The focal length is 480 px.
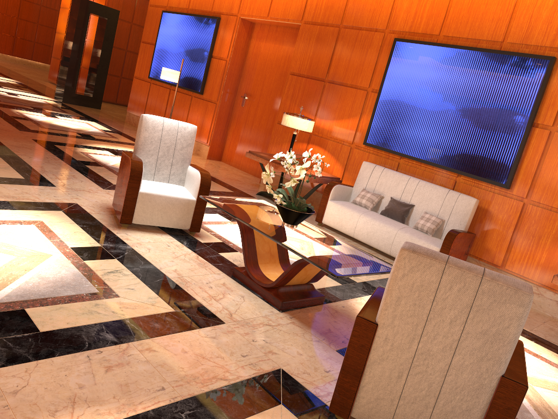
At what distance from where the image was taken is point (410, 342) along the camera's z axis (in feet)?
6.93

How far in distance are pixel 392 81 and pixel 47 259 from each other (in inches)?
188

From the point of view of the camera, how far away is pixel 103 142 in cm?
795

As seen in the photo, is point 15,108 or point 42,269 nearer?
point 42,269

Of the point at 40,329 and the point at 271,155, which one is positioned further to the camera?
the point at 271,155

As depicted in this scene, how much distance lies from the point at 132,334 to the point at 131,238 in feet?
4.94

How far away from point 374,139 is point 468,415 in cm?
476

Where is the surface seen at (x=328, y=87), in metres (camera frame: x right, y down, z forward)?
(0.74, -1.52, 7.14)

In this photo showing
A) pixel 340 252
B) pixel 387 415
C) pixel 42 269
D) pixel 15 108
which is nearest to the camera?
pixel 387 415

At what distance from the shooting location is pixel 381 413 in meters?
2.24

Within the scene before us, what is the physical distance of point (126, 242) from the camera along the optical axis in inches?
153

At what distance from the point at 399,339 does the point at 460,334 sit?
0.26 m

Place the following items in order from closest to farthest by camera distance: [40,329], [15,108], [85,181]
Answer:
[40,329]
[85,181]
[15,108]

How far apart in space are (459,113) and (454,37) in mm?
961

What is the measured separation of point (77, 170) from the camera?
573cm

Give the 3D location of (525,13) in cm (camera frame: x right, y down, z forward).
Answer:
(271, -194, 532)

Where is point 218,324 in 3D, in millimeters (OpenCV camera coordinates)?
(-371, 825, 2972)

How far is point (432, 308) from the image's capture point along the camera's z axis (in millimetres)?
2041

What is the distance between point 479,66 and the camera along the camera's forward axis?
558 cm

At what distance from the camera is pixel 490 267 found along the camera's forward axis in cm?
548

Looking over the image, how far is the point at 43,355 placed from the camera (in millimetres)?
2238

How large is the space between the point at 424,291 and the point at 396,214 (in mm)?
3810

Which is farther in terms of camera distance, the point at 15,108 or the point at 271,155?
the point at 15,108
